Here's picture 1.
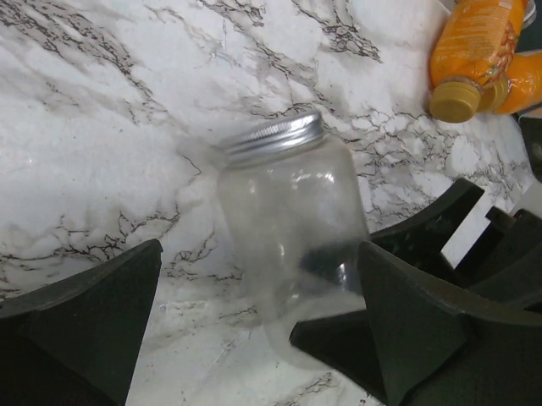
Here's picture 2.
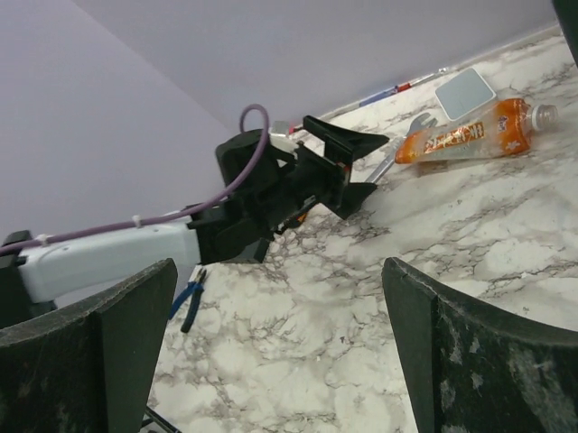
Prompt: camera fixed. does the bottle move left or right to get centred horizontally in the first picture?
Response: Left.

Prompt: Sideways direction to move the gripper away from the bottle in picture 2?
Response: Left.

